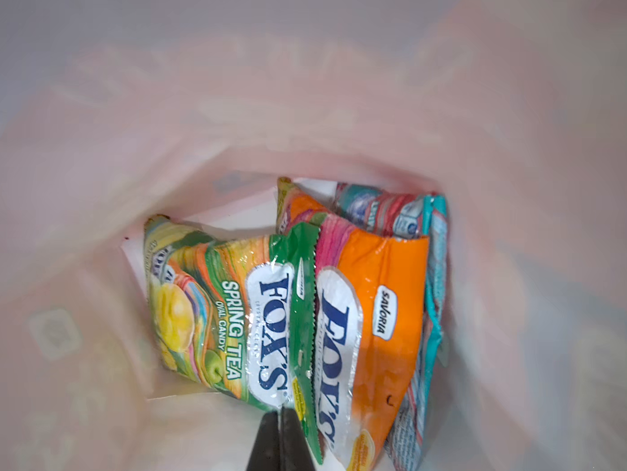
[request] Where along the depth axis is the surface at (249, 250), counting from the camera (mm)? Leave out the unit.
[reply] 171
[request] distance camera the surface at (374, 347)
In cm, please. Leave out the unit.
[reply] 12.8
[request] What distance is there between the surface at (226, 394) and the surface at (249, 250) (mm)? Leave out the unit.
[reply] 99
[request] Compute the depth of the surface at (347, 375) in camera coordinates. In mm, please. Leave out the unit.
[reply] 134
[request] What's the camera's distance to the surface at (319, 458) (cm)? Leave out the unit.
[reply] 14.5
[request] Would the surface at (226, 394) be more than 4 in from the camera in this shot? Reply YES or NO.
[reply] YES.
